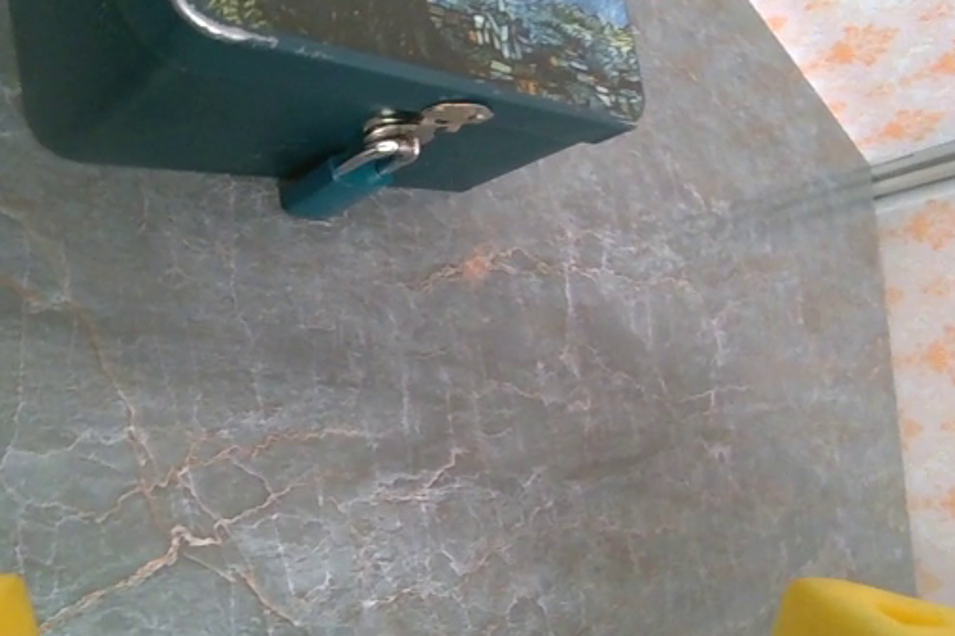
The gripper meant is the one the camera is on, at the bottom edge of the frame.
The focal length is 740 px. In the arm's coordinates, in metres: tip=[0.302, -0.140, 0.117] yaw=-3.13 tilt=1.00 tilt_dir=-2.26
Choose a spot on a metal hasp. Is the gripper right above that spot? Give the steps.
Metal hasp: at (395, 138)
Spot straight below the gripper: (73, 576)
Offset right in the picture ≈ 0.055 m
Offset up in the picture ≈ 0.111 m
Picture right, in the arm's axes = (cos(yaw), sin(yaw)) = (cos(-3.13), sin(-3.13)) = (-1.000, -0.012)
Picture up, in the arm's axes = (-sin(yaw), cos(yaw)) = (0.012, -1.000)
Move = offset right × picture right + offset up × picture up = 0.055 × (-1.000, -0.012) + 0.111 × (0.012, -1.000) = (-0.054, -0.112) m
Target = tip + move = (0.302, -0.140) + (-0.054, -0.112) = (0.248, -0.252) m
Length of the move = √((-0.054)² + (-0.112)²) = 0.124 m
Lined up (within 0.02 m)? 0.124 ≥ 0.02, so no
